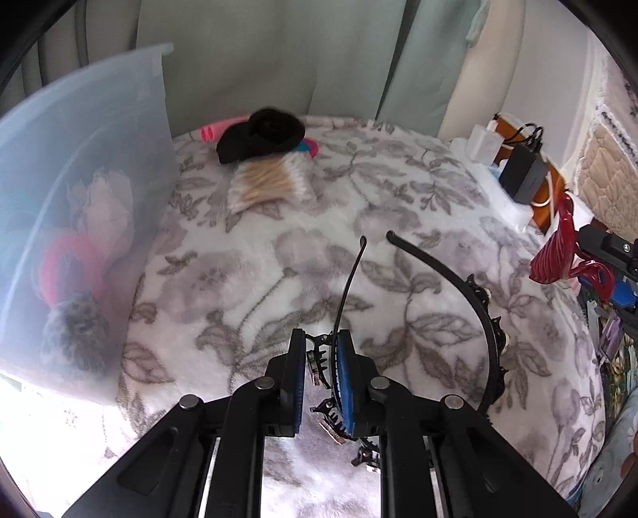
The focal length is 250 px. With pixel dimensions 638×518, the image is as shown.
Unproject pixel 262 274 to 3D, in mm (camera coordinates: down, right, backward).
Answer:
(1, -39, -172)

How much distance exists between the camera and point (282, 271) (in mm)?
174

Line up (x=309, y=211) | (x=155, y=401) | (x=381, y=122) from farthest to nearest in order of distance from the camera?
(x=381, y=122), (x=309, y=211), (x=155, y=401)

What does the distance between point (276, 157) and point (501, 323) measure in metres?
0.251

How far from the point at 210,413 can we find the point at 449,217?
252 mm

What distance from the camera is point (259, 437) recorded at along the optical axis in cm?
5.7

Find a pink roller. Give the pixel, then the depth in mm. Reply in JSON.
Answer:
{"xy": [213, 132], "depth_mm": 224}

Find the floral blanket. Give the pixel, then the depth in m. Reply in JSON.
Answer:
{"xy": [279, 247], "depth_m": 0.187}

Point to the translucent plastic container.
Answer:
(80, 179)

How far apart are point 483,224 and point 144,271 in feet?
1.102

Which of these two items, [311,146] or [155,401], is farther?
[311,146]

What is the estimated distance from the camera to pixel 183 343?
0.139m

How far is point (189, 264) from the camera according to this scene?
0.174 m

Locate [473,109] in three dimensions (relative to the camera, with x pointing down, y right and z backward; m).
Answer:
(-0.298, 0.282, -0.301)

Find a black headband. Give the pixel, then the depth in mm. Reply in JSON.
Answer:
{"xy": [459, 279], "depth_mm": 165}

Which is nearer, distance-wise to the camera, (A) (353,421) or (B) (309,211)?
(A) (353,421)

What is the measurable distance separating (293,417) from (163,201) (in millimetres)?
239

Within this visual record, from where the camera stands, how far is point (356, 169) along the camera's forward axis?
0.845 ft

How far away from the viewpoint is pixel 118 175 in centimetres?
12.2

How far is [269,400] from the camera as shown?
73 mm

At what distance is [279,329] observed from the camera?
0.490 feet
